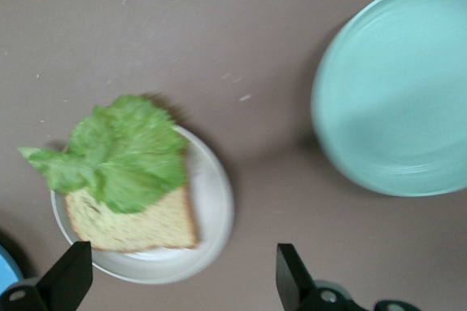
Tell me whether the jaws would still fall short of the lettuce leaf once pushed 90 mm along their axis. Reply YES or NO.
YES.
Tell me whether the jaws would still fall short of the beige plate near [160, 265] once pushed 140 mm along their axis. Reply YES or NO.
YES.
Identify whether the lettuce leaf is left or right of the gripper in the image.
Left.
